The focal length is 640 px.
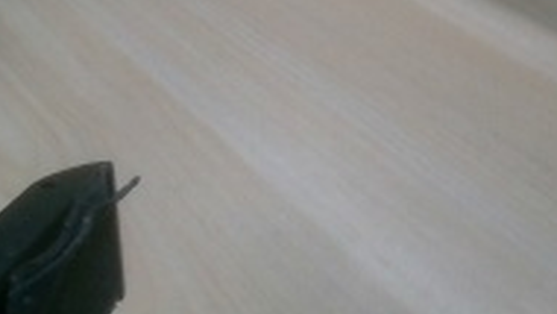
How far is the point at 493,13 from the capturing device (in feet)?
0.666

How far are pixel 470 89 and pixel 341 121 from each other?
3.9 centimetres

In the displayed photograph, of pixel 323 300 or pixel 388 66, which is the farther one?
pixel 388 66

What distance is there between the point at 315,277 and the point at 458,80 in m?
0.074

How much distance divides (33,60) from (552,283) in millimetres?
185

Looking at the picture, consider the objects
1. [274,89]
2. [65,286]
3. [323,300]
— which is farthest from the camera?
[274,89]

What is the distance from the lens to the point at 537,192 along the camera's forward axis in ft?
0.530

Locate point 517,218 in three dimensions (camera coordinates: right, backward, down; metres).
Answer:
(0.060, -0.159, 0.016)

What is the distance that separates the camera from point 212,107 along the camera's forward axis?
20.0 cm

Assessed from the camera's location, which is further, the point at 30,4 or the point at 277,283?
the point at 30,4

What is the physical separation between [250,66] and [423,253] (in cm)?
8.6

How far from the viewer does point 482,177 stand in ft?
0.546

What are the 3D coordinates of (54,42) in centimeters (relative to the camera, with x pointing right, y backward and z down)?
(-8.1, -23.5, -4.2)

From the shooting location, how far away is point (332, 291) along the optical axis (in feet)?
0.514

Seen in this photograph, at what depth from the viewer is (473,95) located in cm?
18.4

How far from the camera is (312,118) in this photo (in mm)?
189

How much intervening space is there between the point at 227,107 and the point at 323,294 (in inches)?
2.77

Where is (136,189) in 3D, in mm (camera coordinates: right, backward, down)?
(-41, -186, 9)

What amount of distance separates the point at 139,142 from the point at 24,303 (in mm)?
133

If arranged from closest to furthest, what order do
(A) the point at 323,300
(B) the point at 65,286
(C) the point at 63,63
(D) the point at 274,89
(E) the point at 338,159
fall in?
(B) the point at 65,286
(A) the point at 323,300
(E) the point at 338,159
(D) the point at 274,89
(C) the point at 63,63

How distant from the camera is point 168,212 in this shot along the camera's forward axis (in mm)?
178

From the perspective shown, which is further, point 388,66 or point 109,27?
point 109,27

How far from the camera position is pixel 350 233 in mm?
165
